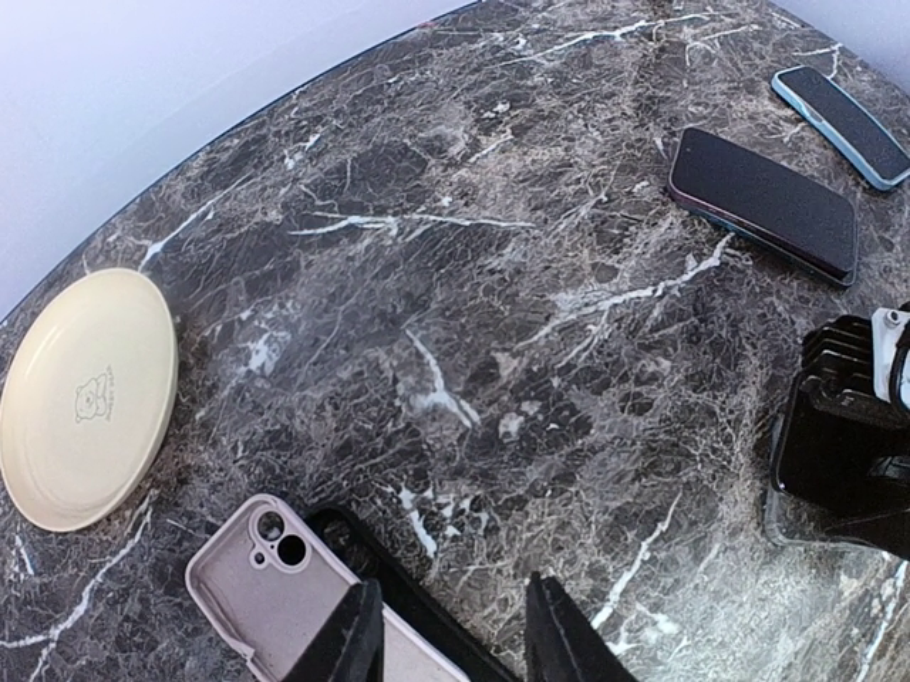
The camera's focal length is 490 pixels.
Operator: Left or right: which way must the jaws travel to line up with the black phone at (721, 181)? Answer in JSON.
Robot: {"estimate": "right"}
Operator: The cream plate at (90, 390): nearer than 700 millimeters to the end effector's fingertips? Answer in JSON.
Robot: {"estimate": true}
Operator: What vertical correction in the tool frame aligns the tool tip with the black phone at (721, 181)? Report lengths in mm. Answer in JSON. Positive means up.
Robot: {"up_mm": 73}
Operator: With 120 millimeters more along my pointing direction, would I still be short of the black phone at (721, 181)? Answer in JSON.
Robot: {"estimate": true}
